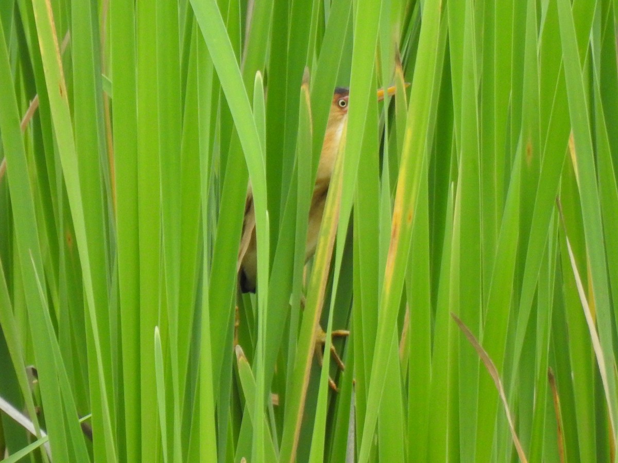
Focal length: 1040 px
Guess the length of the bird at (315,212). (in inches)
Probably 11.4 inches.
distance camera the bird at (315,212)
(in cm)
It's about 100.9 centimeters away.
